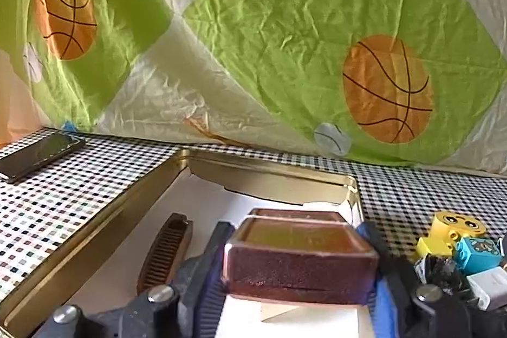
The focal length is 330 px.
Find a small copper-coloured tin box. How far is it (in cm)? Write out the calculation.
Location: (302, 261)
Edges: (224, 253), (379, 260)
Size in the image = √((379 − 224)² + (260 − 253)²) = 155 px
Physical size ≈ 4.2 cm
Depth = focal length × physical size ÷ size in the image = 330 × 4.2 ÷ 155 = 8.9 cm
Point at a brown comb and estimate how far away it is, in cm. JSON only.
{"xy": [167, 253], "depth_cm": 22.7}
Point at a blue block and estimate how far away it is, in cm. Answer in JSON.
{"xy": [478, 253], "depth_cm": 26.2}
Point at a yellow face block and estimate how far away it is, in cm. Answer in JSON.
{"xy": [454, 229], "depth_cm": 30.8}
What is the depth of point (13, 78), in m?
0.419
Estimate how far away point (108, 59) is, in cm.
42.6
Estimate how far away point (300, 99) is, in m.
0.474
